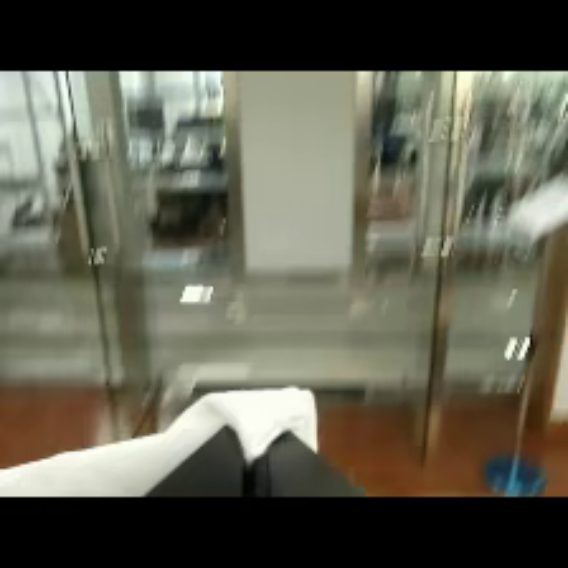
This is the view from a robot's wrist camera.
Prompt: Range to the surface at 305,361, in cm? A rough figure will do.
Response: 271 cm.

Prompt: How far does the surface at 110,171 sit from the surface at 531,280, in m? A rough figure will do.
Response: 1.82 m.

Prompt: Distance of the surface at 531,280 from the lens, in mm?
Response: 2492 mm.

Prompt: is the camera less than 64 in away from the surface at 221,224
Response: No.

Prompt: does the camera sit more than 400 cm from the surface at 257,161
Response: No.

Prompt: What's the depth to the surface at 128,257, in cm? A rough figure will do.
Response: 255 cm.

